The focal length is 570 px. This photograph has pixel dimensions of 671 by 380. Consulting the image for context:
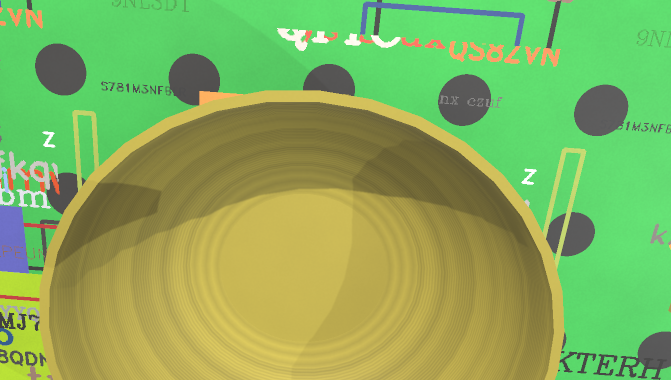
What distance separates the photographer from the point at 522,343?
189mm

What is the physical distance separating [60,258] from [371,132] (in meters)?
0.101

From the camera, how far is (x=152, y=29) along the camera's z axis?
0.629 ft

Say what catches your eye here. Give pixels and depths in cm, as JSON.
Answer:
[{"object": "bowl", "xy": [300, 273], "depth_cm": 22.1}]

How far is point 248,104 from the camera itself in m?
0.148

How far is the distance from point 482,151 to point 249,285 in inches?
3.98

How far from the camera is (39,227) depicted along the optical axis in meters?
0.217

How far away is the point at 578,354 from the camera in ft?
0.786

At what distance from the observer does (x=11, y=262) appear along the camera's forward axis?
0.728 feet

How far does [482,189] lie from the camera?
171mm

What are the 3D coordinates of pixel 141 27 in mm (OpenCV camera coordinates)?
(-66, -56, 191)

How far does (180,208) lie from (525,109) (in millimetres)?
126

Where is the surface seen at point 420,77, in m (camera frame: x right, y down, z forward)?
(0.029, -0.039, 0.199)

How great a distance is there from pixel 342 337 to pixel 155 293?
76 mm

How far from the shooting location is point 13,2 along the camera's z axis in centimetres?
18.8
